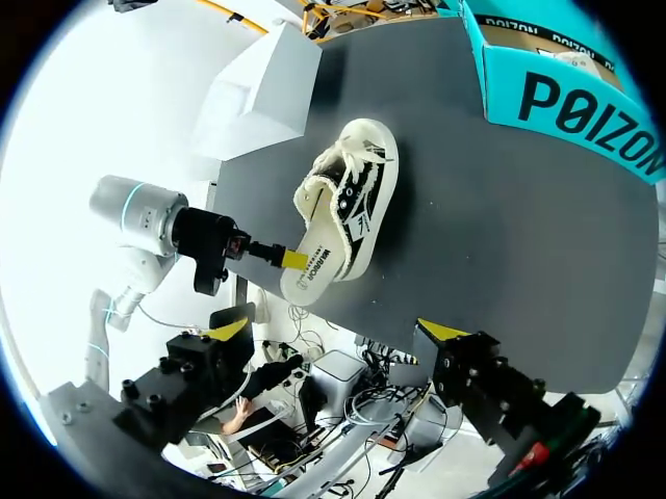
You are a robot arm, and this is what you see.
Prompt: How far off is the surface at 314,187 from whoever took this picture?
A: 0.288m
B: 0.114m
C: 0.181m
Response: A: 0.288m

Prompt: How far off is the surface at 354,200 from whoever took this picture?
A: 0.276m
B: 0.578m
Response: A: 0.276m

Prompt: How far off is the surface at 325,76 from whoever took this picture?
A: 0.397m
B: 0.274m
C: 0.189m
D: 0.130m
Response: A: 0.397m

Prompt: How far off is the surface at 201,173 from whoever took this picture?
A: 0.369m
B: 0.686m
C: 1.277m
D: 0.198m
Response: C: 1.277m

Prompt: How far off is the surface at 380,290 from whoever took this picture?
A: 0.520m
B: 0.329m
Response: B: 0.329m

Prompt: How far off is the surface at 288,92 from whoever took this picture?
A: 0.188m
B: 0.363m
C: 0.701m
Response: B: 0.363m

